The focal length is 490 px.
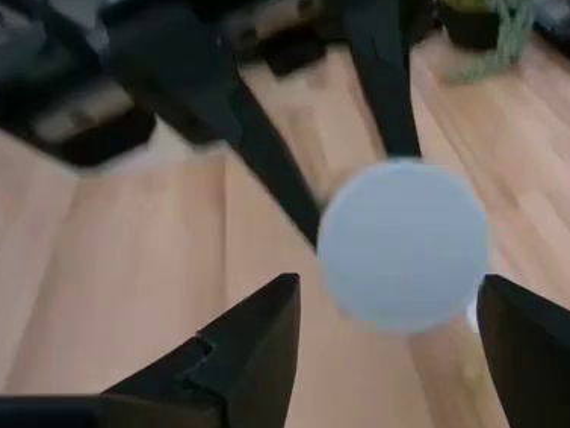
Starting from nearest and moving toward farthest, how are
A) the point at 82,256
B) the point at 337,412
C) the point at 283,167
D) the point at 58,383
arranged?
1. the point at 283,167
2. the point at 337,412
3. the point at 58,383
4. the point at 82,256

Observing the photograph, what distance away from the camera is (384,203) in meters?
0.07

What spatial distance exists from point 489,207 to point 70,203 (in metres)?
0.36

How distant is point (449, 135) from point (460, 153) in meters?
0.03

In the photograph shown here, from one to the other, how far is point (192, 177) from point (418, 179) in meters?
0.40

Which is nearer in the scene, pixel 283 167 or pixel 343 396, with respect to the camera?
pixel 283 167

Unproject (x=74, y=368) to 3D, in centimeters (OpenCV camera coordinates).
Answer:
(-13.0, 9.7, 32.8)

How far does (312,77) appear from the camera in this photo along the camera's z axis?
0.57 metres

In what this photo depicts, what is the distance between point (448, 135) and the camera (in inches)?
17.51

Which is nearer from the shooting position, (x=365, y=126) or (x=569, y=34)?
(x=365, y=126)

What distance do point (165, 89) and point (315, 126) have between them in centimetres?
35.8

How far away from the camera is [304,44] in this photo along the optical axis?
0.17 metres

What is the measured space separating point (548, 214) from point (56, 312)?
1.198 ft

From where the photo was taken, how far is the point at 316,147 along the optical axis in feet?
1.52

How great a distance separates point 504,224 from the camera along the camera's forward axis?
1.155 feet

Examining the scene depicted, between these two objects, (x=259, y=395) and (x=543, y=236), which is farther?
(x=543, y=236)

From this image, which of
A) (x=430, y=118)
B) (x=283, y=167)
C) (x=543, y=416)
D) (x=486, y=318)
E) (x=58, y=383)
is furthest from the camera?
(x=430, y=118)

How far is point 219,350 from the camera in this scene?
0.07m

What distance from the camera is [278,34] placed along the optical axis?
0.16m

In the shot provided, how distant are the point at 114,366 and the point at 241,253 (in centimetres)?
11.3

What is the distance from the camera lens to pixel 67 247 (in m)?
0.42

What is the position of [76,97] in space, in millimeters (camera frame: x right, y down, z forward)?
(-65, -37, 164)

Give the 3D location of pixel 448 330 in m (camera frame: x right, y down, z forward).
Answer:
(0.102, 0.073, 0.297)
